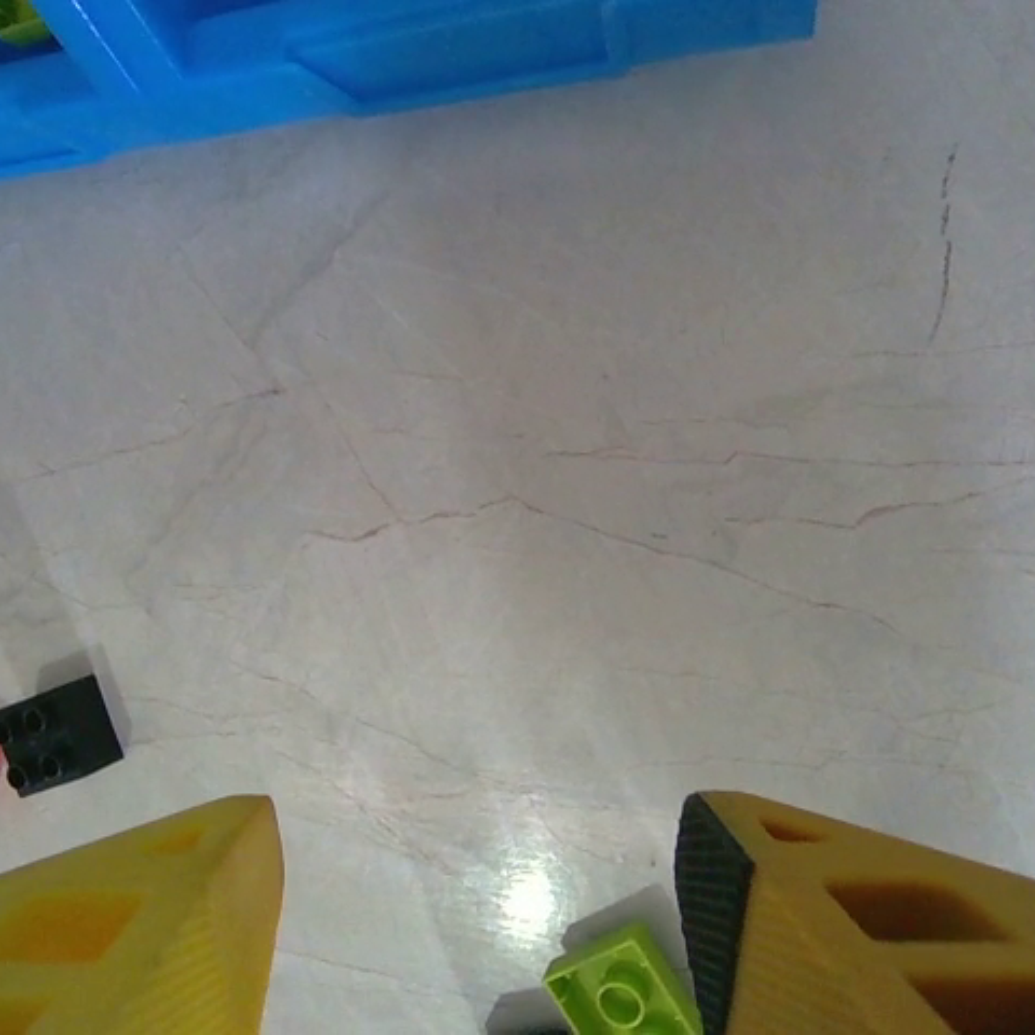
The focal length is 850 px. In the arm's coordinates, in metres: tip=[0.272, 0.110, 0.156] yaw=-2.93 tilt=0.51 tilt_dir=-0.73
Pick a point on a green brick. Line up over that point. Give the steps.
Green brick: at (628, 992)
Going straight down, the gripper lands at: (645, 619)
Offset right in the image ≈ -0.004 m
Offset up in the image ≈ -0.104 m
Image right, in the arm's axes = (cos(yaw), sin(yaw)) = (cos(-2.93), sin(-2.93)) = (-0.978, -0.210)
Image up, in the arm's axes = (-sin(yaw), cos(yaw)) = (0.210, -0.978)
Move = offset right × image right + offset up × image up = -0.004 × (-0.978, -0.210) + (-0.104) × (0.210, -0.978) = (-0.018, 0.103) m
Target = tip + move = (0.272, 0.110) + (-0.018, 0.103) = (0.254, 0.213) m
Length of the move = √((-0.018)² + 0.103²) = 0.105 m
Lined up before moving (within 0.02 m)? 0.105 ≥ 0.02, so no
